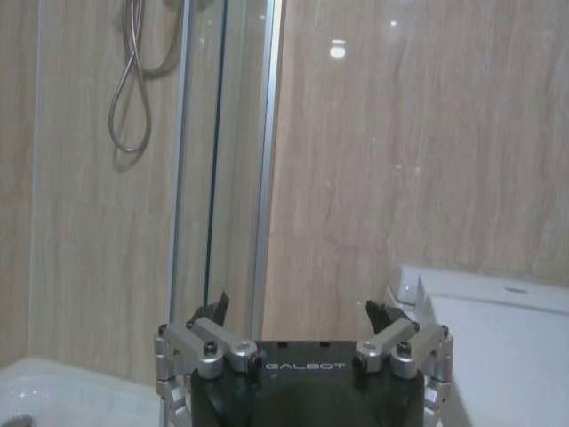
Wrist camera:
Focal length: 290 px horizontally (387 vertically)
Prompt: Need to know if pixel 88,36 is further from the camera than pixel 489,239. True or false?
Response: True

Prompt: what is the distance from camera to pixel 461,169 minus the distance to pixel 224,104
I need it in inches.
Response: ~12.0in

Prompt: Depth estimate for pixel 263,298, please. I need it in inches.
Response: ~33.9in

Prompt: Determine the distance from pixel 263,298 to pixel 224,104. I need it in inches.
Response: ~19.1in

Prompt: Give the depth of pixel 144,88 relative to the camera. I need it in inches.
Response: ~38.0in

